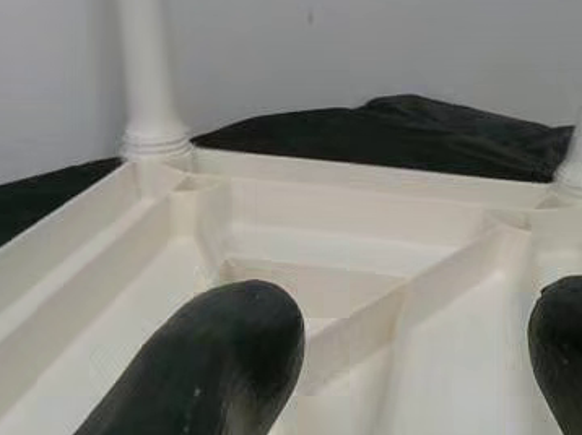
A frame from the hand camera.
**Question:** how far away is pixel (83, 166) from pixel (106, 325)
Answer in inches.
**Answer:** Estimated: 10.2 in.

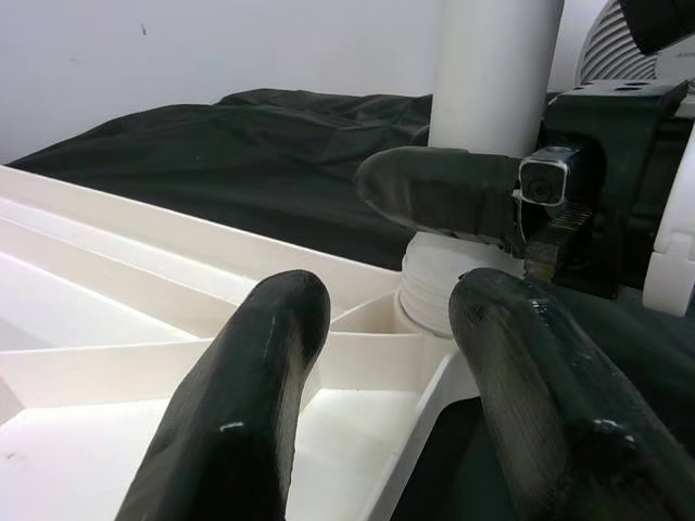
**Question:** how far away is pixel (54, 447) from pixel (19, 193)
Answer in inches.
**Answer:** Estimated: 10.1 in.

